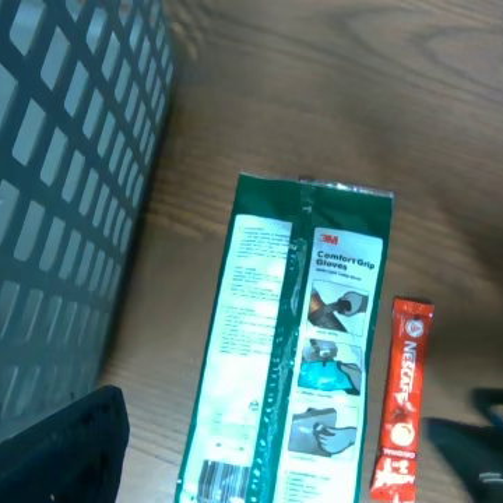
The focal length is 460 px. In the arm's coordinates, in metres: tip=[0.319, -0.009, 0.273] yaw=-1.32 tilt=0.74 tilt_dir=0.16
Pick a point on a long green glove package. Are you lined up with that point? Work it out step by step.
Long green glove package: at (275, 435)
Where the gripper would land if lowered vertically: (285, 388)
Error right in the picture ≈ -0.007 m
Error up in the picture ≈ -0.033 m
Picture right, in the arm's axes = (cos(yaw), sin(yaw)) = (cos(-1.32), sin(-1.32)) = (0.248, -0.969)
Picture up, in the arm's axes = (-sin(yaw), cos(yaw)) = (0.969, 0.248)
Move = error right × picture right + error up × picture up = -0.007 × (0.248, -0.969) + (-0.033) × (0.969, 0.248) = (-0.034, -0.001) m
Goal = tip + move = (0.319, -0.009) + (-0.034, -0.001) = (0.285, -0.010) m
Distance to move = √((-0.034)² + (-0.001)²) = 0.034 m
Lined up (within 0.02 m)? 0.034 ≥ 0.02, so no
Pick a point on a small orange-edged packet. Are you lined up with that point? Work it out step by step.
Small orange-edged packet: at (393, 482)
Where the gripper would land if lowered vertically: (285, 388)
Error right in the picture ≈ 0.084 m
Error up in the picture ≈ -0.069 m
Picture right, in the arm's axes = (cos(yaw), sin(yaw)) = (cos(-1.32), sin(-1.32)) = (0.248, -0.969)
Picture up, in the arm's axes = (-sin(yaw), cos(yaw)) = (0.969, 0.248)
Move = error right × picture right + error up × picture up = 0.084 × (0.248, -0.969) + (-0.069) × (0.969, 0.248) = (-0.046, -0.099) m
Goal = tip + move = (0.319, -0.009) + (-0.046, -0.099) = (0.273, -0.108) m
Distance to move = √((-0.046)² + (-0.099)²) = 0.109 m
Lined up (within 0.02 m)? 0.109 ≥ 0.02, so no
